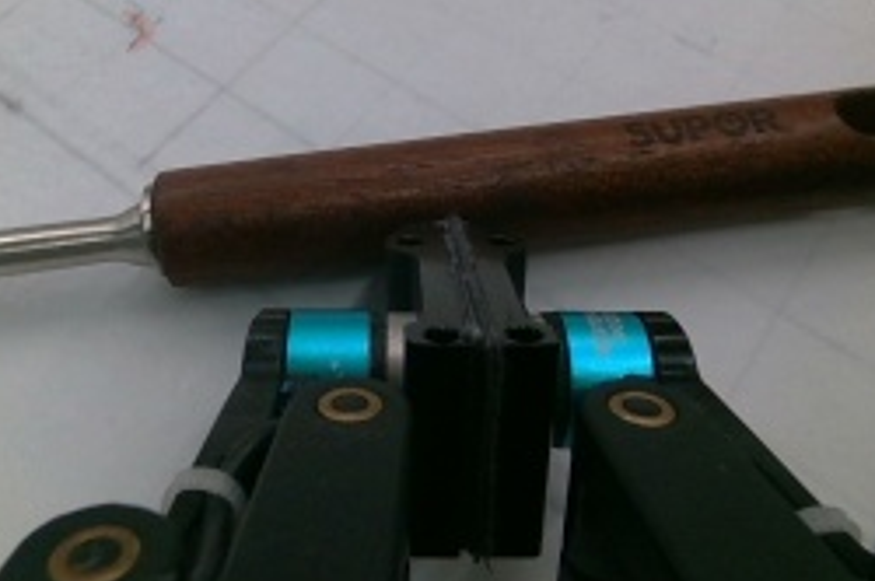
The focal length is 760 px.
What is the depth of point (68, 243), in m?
0.115
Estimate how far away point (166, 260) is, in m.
0.112
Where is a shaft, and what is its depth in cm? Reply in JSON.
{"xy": [71, 243], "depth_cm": 11.5}
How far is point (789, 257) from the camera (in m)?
0.116
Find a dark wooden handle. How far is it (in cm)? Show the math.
Pixel: (614, 176)
Opposite edges: (581, 120), (595, 235)
Apparent size = √((595 - 581)² + (235 - 120)²) = 116 px
Real size ≈ 1.7 cm
Depth = focal length · real size / apparent size = 760 · 1.7 / 116 = 11.1 cm
